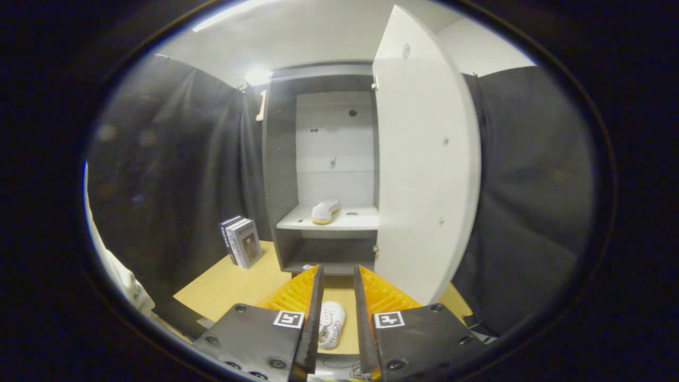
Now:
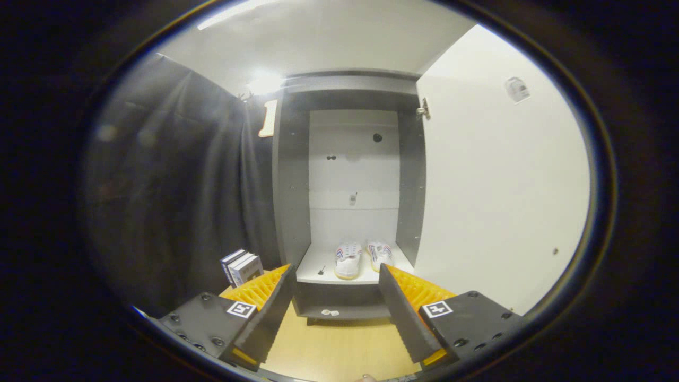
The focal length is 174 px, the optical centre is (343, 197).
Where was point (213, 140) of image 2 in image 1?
[216, 124]
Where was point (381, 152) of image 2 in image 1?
[356, 124]
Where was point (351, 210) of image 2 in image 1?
[332, 173]
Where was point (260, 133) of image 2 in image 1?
[257, 118]
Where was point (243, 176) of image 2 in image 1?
[243, 155]
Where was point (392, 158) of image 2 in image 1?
[366, 129]
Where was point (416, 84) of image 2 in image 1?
[372, 66]
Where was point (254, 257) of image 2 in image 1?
[250, 221]
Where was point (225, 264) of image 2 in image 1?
[223, 227]
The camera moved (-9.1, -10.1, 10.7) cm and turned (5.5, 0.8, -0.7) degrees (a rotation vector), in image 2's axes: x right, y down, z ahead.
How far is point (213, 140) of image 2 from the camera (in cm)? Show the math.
In image 1: (216, 124)
Lens distortion: too large to triangulate
Estimated depth: about 71.3 cm
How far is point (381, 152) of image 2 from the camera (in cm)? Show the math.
In image 1: (356, 124)
Lens distortion: too large to triangulate
Estimated depth: about 62.2 cm
